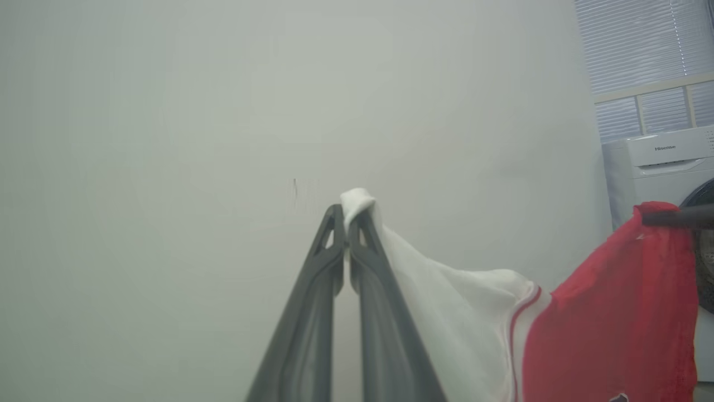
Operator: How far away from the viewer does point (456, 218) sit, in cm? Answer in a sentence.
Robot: From the viewpoint of this photo, point (456, 218) is 73.4 centimeters away.
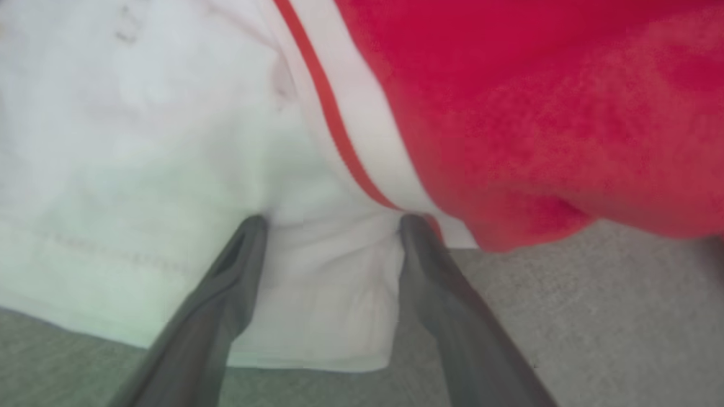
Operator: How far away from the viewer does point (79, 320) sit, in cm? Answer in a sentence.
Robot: From the viewpoint of this photo, point (79, 320) is 8.0 centimeters away.
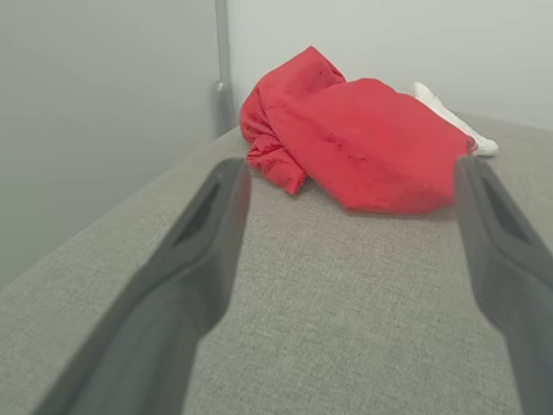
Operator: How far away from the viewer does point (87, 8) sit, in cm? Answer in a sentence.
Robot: From the viewpoint of this photo, point (87, 8) is 65.6 centimeters away.
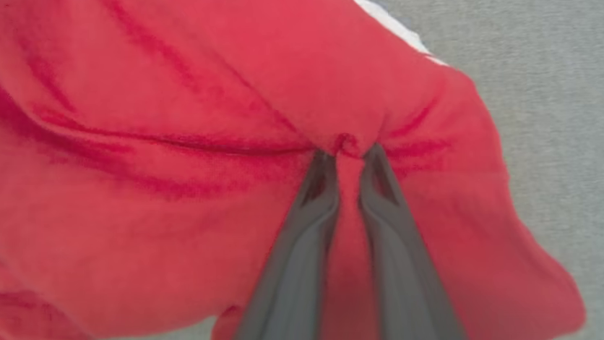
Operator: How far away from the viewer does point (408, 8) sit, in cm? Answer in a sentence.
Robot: From the viewpoint of this photo, point (408, 8) is 18.5 centimeters away.
